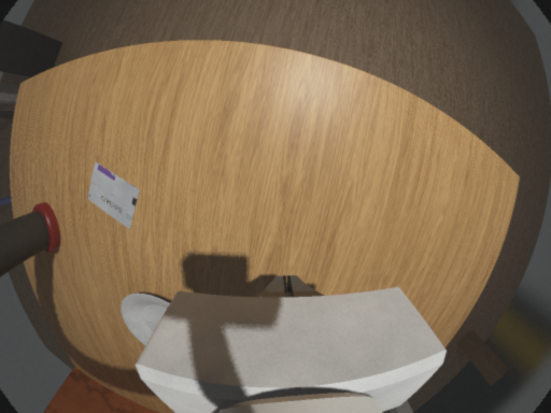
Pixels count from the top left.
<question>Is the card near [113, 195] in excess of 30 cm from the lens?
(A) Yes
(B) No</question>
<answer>B</answer>
